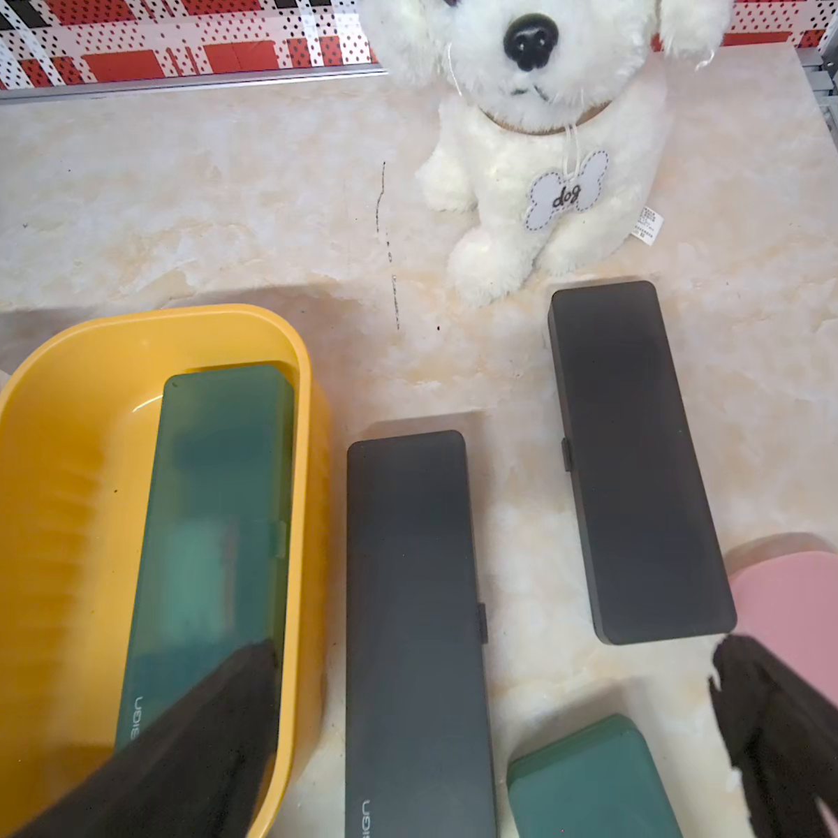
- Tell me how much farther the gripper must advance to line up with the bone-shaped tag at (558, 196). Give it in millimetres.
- Approximately 216mm.
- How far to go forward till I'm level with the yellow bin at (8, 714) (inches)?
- 3.1in.
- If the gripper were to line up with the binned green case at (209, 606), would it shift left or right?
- From what I can see, left.
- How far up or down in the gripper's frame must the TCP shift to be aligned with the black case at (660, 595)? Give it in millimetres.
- It's 97mm down in the gripper's frame.
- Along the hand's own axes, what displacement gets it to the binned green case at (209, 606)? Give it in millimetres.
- Go 147mm left, 103mm down and 111mm forward.
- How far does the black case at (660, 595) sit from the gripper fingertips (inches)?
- approx 6.8in
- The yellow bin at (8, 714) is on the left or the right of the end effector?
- Left for the yellow bin at (8, 714).
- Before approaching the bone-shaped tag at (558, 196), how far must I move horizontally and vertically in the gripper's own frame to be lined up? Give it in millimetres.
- It's 34mm right and 72mm up.
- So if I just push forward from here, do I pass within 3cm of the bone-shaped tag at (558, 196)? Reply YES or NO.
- NO
